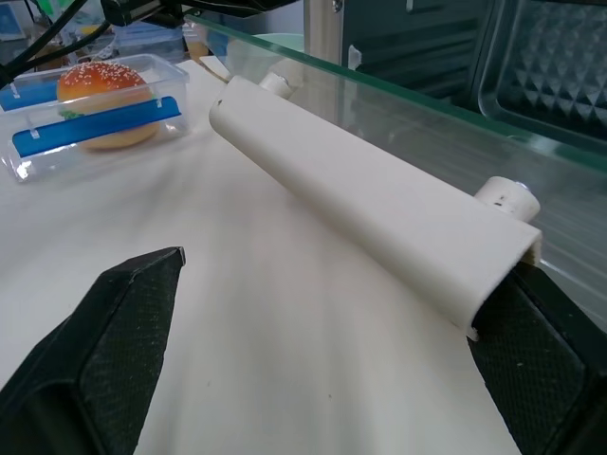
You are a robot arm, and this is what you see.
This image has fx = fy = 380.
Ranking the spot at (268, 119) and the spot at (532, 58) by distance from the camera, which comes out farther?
spot at (532, 58)
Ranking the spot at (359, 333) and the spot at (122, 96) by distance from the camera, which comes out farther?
spot at (122, 96)
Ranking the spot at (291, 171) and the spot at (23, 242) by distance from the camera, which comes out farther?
spot at (23, 242)
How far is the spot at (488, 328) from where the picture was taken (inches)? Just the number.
3.0
